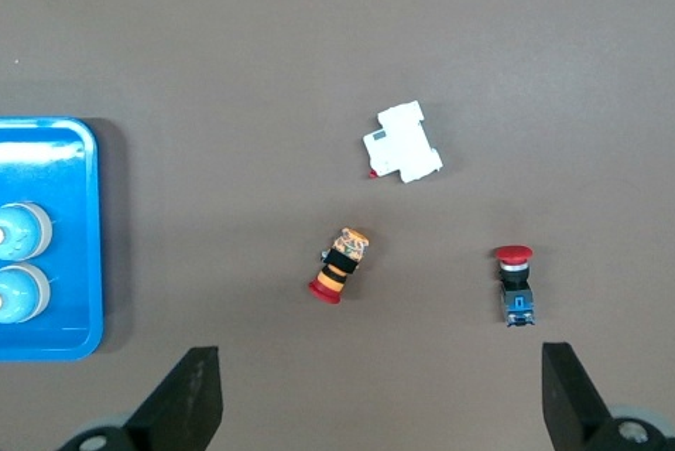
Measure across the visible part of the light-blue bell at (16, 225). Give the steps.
Actual size ~ 6.1 cm
Edges: (16, 204), (16, 260)
Size in pixels = 260 - 204 = 56 px
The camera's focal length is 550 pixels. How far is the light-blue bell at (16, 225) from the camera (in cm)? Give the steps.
Distance from the camera = focal length * actual size / size in pixels = 550 * 6.1 / 56 = 59.9 cm
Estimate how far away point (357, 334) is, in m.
0.60
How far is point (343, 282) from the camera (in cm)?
57.5
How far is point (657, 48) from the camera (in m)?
0.58
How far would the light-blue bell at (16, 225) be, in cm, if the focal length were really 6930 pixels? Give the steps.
Distance from the camera = focal length * actual size / size in pixels = 6930 * 6.1 / 56 = 754.9 cm
